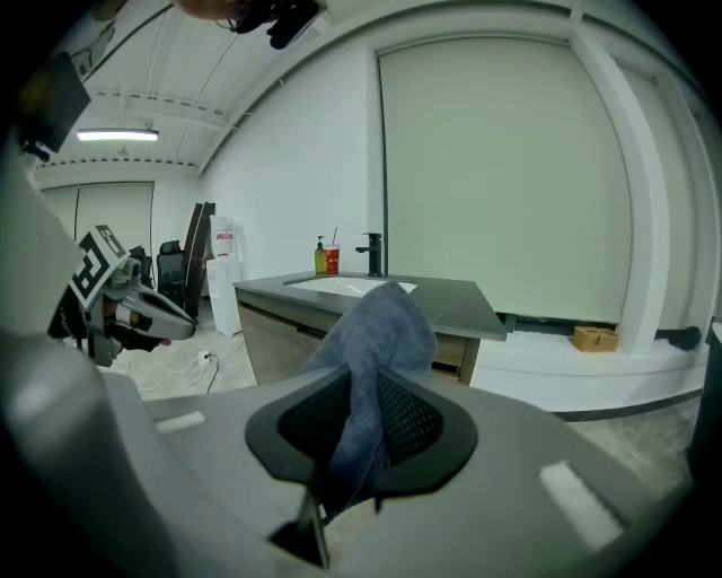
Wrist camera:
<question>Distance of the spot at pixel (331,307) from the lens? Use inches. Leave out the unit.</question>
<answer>12.2</answer>
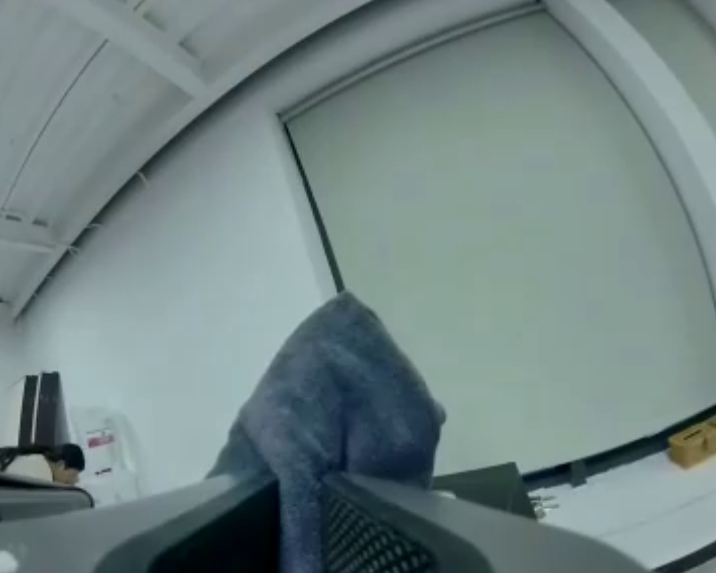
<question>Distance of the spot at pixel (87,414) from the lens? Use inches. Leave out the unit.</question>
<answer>49.5</answer>
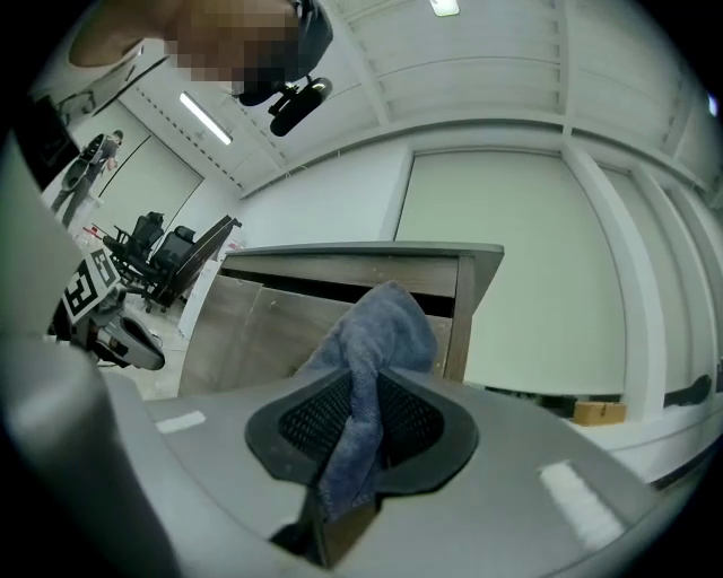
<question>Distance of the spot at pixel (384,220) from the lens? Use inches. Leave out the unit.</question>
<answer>41.4</answer>
